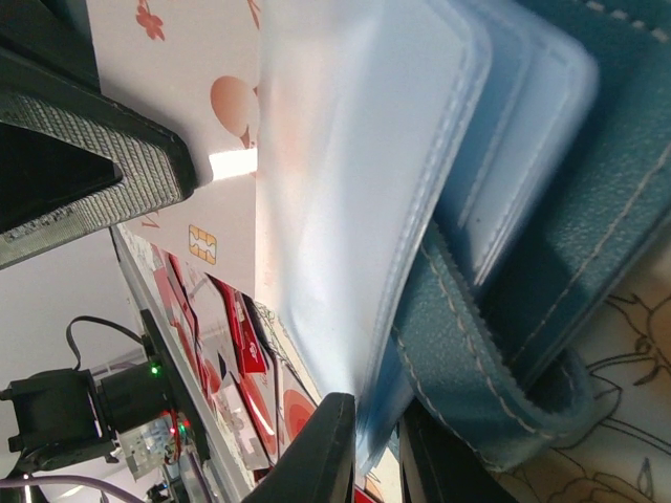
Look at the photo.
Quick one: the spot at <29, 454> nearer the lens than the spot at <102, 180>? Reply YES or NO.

NO

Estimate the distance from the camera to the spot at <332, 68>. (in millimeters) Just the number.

69

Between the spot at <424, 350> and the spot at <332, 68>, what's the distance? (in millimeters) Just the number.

45

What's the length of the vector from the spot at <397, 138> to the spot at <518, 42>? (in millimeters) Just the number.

20

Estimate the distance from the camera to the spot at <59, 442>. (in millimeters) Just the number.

420

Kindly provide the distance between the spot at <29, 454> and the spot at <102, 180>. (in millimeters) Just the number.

402

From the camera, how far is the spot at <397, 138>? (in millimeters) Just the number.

61

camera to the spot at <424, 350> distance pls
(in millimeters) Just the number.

64

